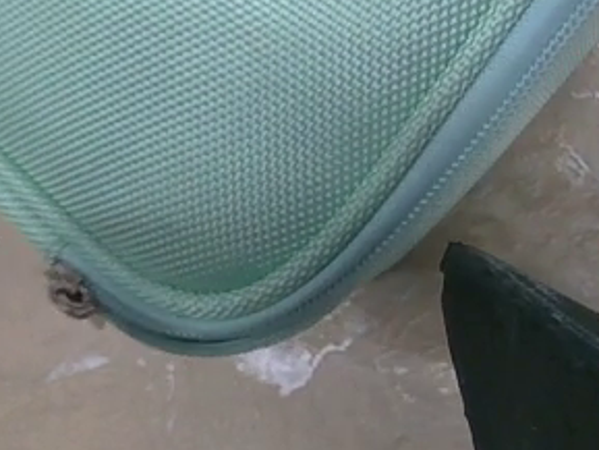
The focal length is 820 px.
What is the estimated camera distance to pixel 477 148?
138 millimetres

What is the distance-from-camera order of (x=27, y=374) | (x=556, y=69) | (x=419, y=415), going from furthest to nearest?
(x=27, y=374) → (x=419, y=415) → (x=556, y=69)

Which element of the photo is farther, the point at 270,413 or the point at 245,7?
the point at 270,413

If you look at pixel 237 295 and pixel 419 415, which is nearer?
pixel 237 295

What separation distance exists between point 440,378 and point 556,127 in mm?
74

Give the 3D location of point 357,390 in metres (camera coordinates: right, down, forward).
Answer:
(0.016, 0.047, 0.238)

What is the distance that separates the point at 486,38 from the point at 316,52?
2.8 centimetres

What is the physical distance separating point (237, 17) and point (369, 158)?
0.110 ft

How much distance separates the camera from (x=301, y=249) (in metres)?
0.145

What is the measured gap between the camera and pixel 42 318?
0.266m

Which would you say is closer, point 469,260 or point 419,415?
point 469,260

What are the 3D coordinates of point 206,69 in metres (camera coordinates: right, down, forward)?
(-0.017, -0.028, 0.143)

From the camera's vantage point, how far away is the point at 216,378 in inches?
9.86

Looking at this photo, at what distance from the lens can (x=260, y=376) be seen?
0.808 feet

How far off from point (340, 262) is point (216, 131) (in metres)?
0.032

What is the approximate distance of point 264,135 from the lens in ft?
0.467

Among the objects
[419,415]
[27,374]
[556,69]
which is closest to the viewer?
[556,69]

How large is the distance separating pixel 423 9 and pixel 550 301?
0.169ft

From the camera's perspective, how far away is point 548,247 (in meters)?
0.220

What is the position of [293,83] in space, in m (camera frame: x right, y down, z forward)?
(-0.001, -0.024, 0.140)

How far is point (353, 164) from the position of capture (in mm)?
140

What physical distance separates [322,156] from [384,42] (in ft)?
0.071

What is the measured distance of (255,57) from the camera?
14.0 cm
